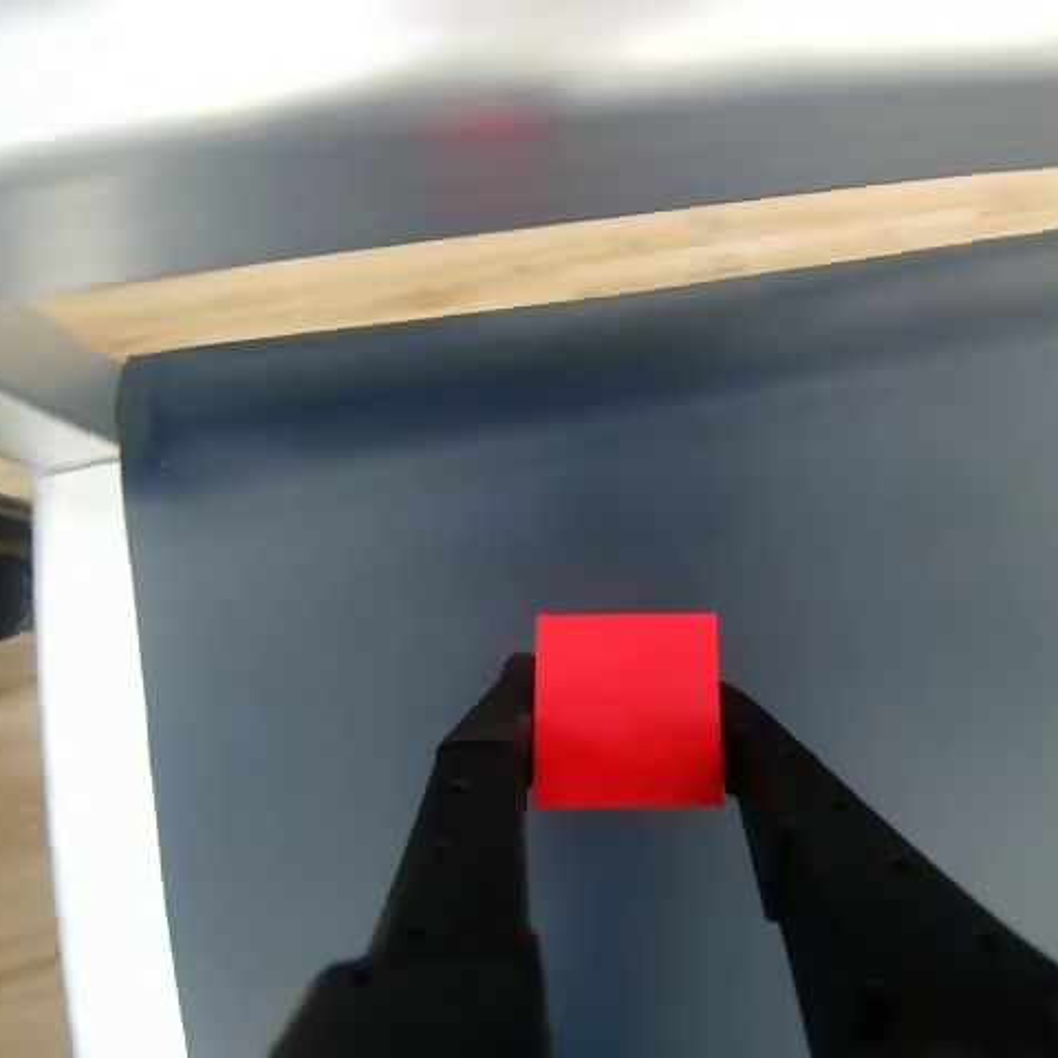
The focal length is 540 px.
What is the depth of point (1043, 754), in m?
0.159
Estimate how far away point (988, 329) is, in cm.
18.5
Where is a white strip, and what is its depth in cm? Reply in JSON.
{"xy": [104, 750], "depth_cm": 13.5}
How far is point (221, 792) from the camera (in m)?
0.136
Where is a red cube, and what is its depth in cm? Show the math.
Pixel: (629, 710)
Edge pixels: (629, 613), (629, 807)
Size in the image = 807 - 613 = 194 px
Actual size ≈ 3.8 cm
Depth = focal length · actual size / size in the image = 540 · 3.8 / 194 = 10.6 cm
